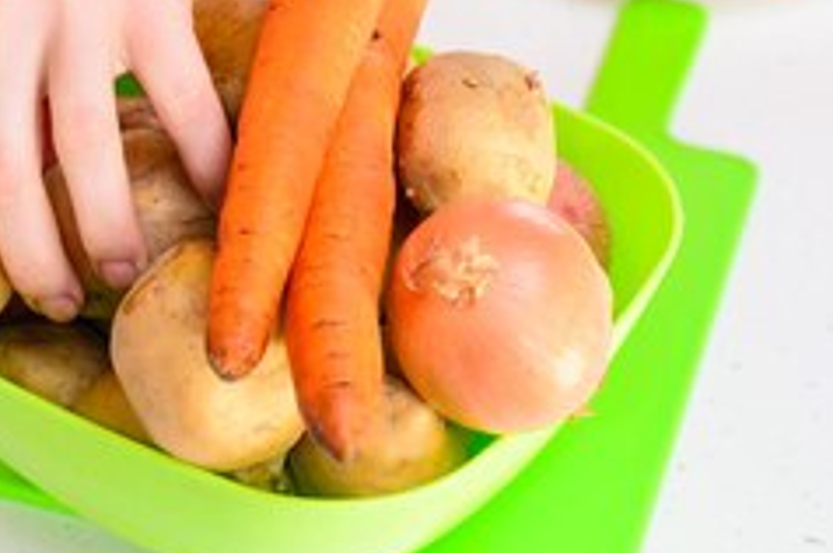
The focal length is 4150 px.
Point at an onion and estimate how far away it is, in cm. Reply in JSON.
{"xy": [498, 316], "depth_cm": 125.9}
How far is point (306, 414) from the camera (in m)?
1.25
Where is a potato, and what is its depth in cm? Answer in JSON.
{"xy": [190, 376], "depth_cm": 125.8}
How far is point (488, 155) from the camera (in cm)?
132.6
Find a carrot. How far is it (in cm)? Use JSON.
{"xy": [355, 208], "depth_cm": 130.6}
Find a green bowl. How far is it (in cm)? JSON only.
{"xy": [264, 516], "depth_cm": 126.7}
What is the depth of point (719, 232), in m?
1.49
